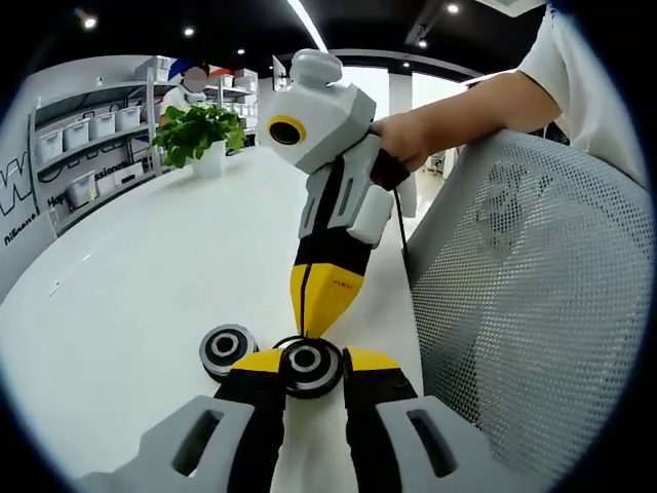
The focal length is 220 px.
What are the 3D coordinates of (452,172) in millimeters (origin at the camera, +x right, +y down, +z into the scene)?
(153, -94, 215)

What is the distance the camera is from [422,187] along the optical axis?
344.2 cm

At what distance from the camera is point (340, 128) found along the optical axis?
4.82 inches

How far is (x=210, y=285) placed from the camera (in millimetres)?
207

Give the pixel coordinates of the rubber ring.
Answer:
(290, 337)

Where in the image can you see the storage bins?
[81, 133]

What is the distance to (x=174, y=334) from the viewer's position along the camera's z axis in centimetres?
14.9

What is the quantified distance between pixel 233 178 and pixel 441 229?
0.627 m

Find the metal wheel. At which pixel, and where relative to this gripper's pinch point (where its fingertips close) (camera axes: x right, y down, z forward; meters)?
[310, 368], offset (-0.012, 0.012, 0.001)

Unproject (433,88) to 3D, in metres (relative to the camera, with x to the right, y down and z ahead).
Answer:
(2.904, -4.293, 4.003)

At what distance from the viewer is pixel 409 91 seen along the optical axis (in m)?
4.270

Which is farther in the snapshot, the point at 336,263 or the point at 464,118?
the point at 464,118

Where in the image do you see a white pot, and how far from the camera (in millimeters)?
(213, 163), 665 millimeters

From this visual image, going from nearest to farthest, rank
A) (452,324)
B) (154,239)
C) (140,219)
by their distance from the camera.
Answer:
(452,324)
(154,239)
(140,219)

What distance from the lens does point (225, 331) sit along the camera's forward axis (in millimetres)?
137

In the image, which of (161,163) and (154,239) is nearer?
(154,239)

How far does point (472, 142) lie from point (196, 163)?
2.644 feet

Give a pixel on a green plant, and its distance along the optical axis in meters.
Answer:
(200, 127), 0.557 meters

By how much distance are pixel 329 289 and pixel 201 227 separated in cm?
30.1

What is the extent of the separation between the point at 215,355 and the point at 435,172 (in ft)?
17.862

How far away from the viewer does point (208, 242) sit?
11.08 inches

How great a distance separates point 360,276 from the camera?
126mm
